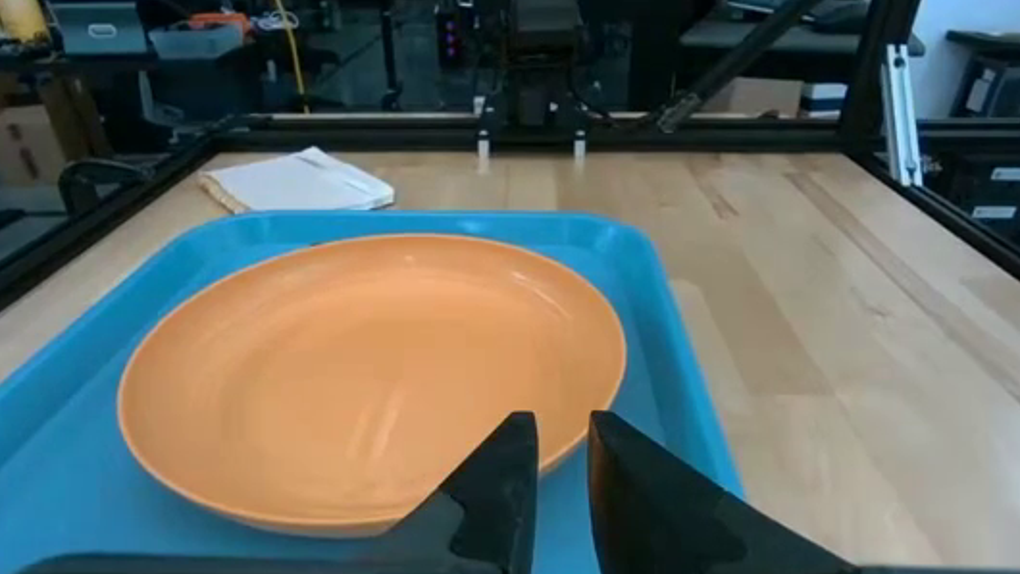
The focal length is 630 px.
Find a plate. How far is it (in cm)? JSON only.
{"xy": [318, 384], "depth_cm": 34.7}
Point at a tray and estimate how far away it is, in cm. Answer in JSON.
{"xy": [58, 495], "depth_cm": 28.1}
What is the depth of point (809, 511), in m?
0.273
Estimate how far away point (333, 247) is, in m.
0.409
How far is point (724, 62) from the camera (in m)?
0.727
